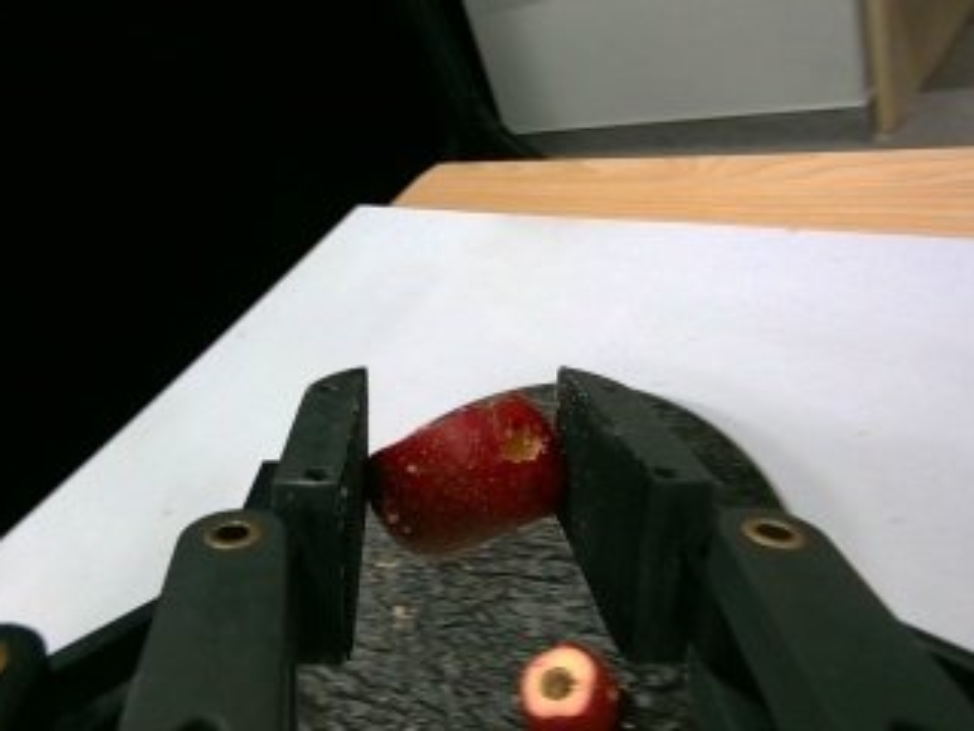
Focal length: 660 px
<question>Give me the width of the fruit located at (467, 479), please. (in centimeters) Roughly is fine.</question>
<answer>The fruit located at (467, 479) is approximately 2 centimeters in width.</answer>
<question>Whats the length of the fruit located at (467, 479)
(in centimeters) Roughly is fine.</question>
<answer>The true length of the fruit located at (467, 479), not its pixel size, is 3 centimeters.</answer>
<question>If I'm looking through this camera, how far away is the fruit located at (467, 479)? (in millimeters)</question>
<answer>From the lens, the fruit located at (467, 479) is about 93 millimeters away.</answer>
